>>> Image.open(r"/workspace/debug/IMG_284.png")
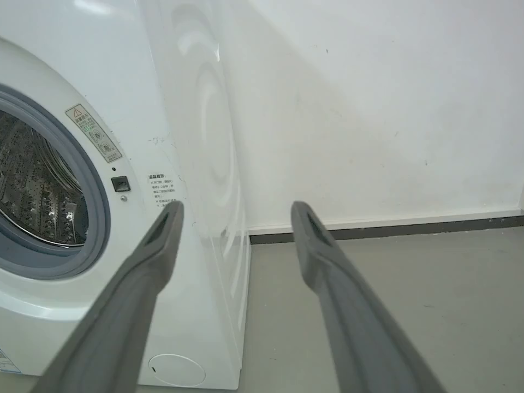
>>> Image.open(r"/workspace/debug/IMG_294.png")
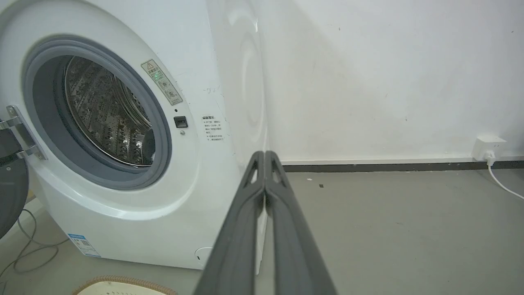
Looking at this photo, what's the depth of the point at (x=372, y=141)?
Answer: I'd say 86.0 cm.
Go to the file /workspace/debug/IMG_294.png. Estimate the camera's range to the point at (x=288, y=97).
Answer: Looks like 82.5 cm.
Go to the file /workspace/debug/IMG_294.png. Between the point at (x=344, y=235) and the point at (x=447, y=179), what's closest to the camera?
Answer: The point at (x=344, y=235), by the look of it.
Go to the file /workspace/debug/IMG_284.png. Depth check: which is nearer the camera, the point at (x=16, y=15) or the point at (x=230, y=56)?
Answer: The point at (x=16, y=15) is nearer.
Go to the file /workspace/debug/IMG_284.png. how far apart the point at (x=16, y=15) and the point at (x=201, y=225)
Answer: About 32.6 cm.
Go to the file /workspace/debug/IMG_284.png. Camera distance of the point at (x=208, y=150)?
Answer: Roughly 46.1 cm.
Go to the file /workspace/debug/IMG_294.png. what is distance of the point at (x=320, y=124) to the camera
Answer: Depth: 85.9 cm.
